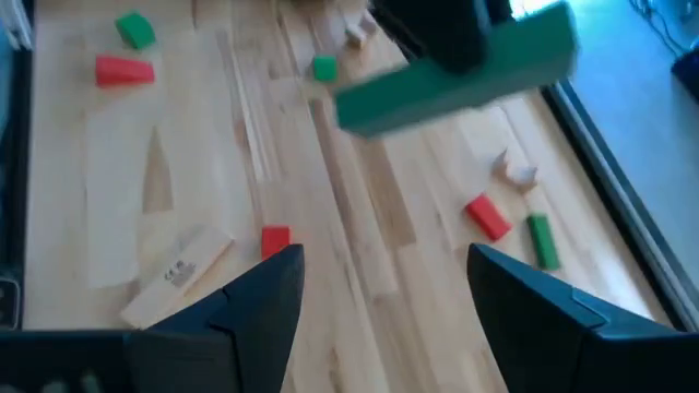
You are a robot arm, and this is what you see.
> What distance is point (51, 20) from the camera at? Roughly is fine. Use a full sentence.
From the lens, point (51, 20) is about 45 centimeters away.
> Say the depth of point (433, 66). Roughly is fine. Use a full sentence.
The range from the camera to point (433, 66) is 11 centimeters.
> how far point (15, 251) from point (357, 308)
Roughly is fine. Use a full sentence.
Point (15, 251) and point (357, 308) sit about 34 centimeters from each other.
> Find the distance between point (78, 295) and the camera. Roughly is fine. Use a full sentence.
The distance between the lens and point (78, 295) is 34 centimeters.
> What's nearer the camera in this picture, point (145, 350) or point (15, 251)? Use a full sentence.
Between point (145, 350) and point (15, 251), the one closer to the camera is point (145, 350).
